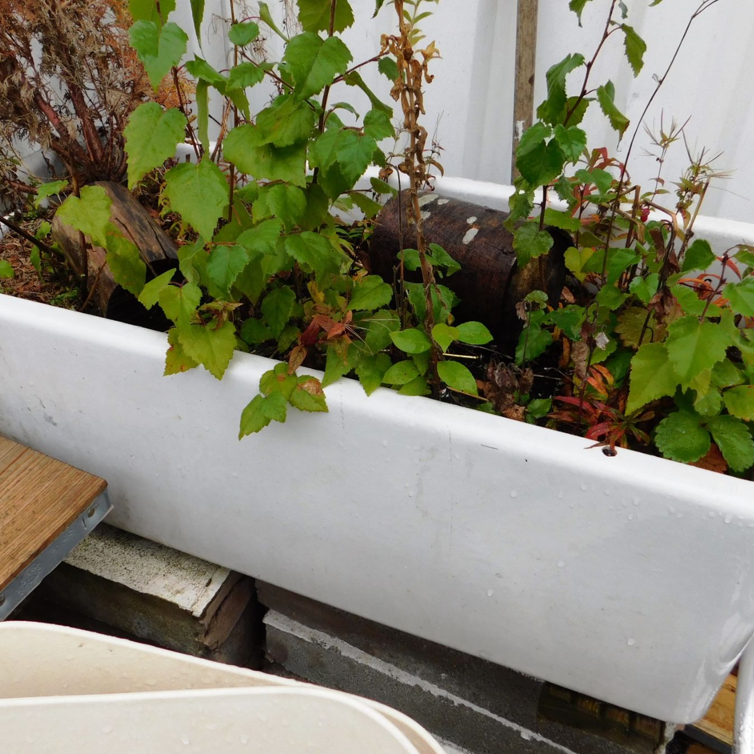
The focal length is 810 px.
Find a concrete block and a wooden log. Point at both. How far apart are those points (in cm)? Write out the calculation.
Concrete block: pixel (155, 597), depth ≈ 93.3 cm
Wooden log: pixel (474, 256), depth ≈ 83.5 cm
Difference across the image ≈ 51.4 cm
Depth difference = 93.3 - 83.5 = 9.8 cm
Distance = sqrt(difference across the image^2 + depth difference^2) = sqrt(51.4^2 + 9.8^2) = 52.3 cm
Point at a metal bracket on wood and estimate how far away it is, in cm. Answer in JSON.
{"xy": [45, 562], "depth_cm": 83.5}
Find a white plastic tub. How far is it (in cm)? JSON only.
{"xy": [377, 486], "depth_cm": 74.6}
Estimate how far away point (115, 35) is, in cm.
105.2
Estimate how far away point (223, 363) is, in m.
0.74
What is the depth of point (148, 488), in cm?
89.6
